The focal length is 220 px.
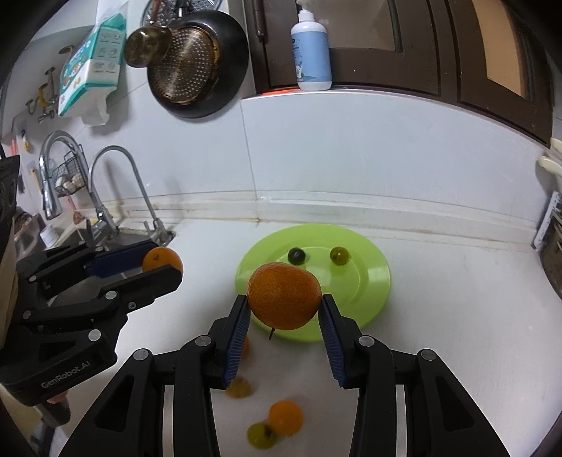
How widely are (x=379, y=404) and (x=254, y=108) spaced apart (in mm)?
397

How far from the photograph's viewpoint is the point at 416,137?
0.912 feet

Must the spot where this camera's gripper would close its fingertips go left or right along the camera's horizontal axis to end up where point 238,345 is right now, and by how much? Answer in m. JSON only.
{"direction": "left", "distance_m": 0.021}

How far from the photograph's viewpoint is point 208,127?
0.36m

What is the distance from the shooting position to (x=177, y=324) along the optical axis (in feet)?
0.87

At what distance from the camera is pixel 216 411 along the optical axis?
170mm

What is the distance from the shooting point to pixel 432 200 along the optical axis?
33.5cm

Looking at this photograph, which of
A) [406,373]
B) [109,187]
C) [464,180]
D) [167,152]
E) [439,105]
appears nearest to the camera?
[406,373]

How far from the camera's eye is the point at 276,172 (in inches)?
15.41

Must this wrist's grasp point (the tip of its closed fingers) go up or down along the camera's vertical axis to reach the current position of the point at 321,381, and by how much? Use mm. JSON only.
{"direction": "down", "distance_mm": 112}

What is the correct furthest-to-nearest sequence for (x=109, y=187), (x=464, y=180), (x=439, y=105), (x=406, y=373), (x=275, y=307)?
1. (x=109, y=187)
2. (x=464, y=180)
3. (x=439, y=105)
4. (x=275, y=307)
5. (x=406, y=373)

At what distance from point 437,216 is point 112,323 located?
46.4 centimetres

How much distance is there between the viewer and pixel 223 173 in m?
0.42

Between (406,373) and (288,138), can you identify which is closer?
(406,373)

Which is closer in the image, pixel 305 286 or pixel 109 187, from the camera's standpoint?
pixel 305 286

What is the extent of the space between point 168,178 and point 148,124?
0.486 ft

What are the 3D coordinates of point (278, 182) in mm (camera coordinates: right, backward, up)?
(-12, -404, 113)

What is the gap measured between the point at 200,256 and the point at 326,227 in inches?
9.22

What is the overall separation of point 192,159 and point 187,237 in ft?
0.56

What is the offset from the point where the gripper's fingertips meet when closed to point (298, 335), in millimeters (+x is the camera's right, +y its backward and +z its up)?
(15, -95, -67)

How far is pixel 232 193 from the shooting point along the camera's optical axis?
17.53 inches

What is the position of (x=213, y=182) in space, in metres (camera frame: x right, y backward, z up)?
(-0.154, -0.440, 0.127)

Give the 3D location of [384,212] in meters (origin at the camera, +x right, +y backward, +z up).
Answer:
(0.184, -0.367, 0.054)

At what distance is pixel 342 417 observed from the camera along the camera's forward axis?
15.7 centimetres

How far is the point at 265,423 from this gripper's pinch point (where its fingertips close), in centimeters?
13.6

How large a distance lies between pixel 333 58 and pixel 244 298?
41.6 centimetres

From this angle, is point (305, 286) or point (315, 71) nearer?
point (305, 286)
